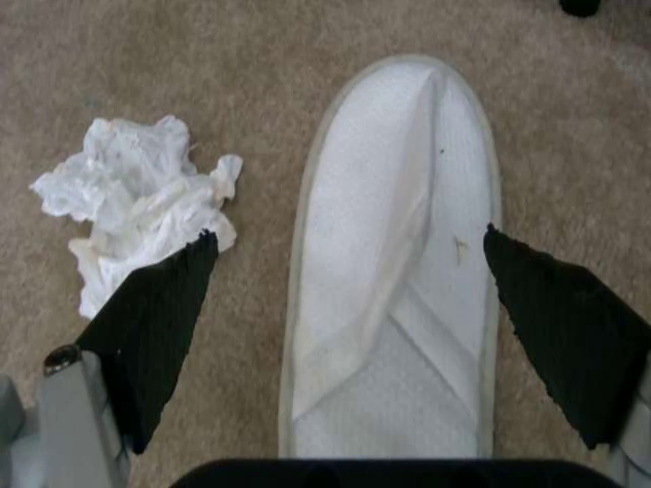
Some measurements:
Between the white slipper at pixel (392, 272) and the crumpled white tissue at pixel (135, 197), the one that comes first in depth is the white slipper.
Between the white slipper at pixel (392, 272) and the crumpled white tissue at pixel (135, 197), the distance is 151 millimeters.
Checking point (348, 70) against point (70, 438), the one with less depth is point (70, 438).
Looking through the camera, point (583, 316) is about 79 millimeters away.
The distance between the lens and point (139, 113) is 252 millimeters.
